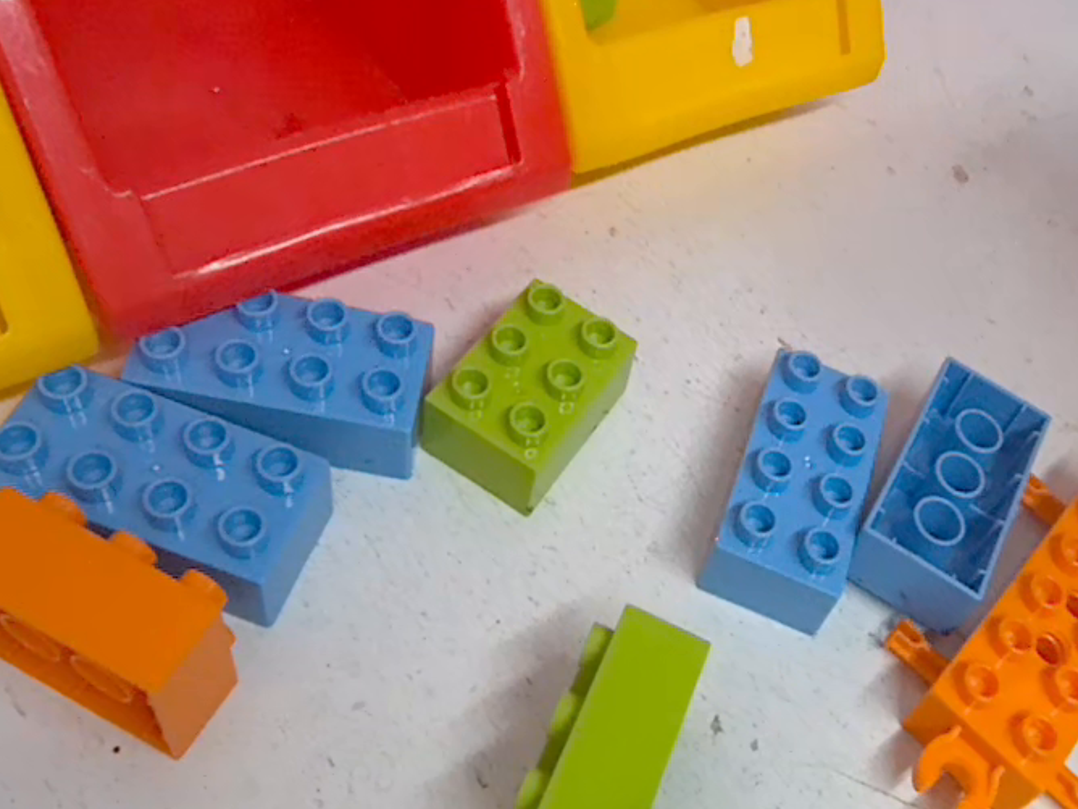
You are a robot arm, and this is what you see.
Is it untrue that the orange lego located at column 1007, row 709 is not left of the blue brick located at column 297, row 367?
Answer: no
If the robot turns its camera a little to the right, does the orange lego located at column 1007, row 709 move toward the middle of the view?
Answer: yes
